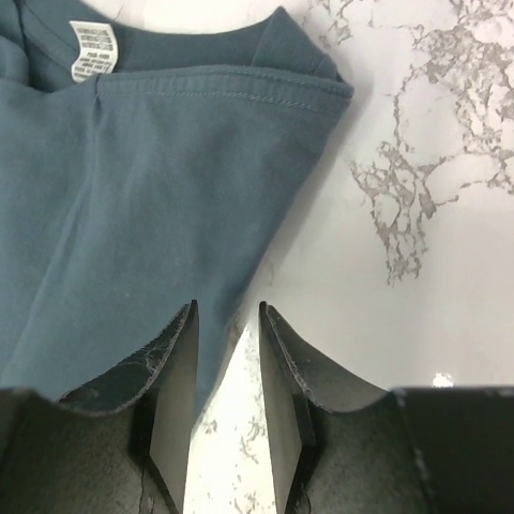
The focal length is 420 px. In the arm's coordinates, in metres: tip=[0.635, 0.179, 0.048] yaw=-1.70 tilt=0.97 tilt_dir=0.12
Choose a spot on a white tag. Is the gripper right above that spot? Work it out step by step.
White tag: at (97, 58)
Spot straight below the gripper: (251, 311)
Error right in the picture: about -0.070 m
Error up in the picture: about 0.119 m
Picture right, in the arm's axes = (cos(yaw), sin(yaw)) = (cos(-1.70), sin(-1.70)) = (-0.129, -0.992)
Picture up, in the arm's axes = (-sin(yaw), cos(yaw)) = (0.992, -0.129)
Move = error right * picture right + error up * picture up = -0.070 * (-0.129, -0.992) + 0.119 * (0.992, -0.129) = (0.127, 0.054) m
Target = tip + move = (0.635, 0.179) + (0.127, 0.054) = (0.762, 0.233) m
Length of the move = sqrt(0.127^2 + 0.054^2) = 0.138 m
Lined up (within 0.02 m)? 0.138 >= 0.02, so no
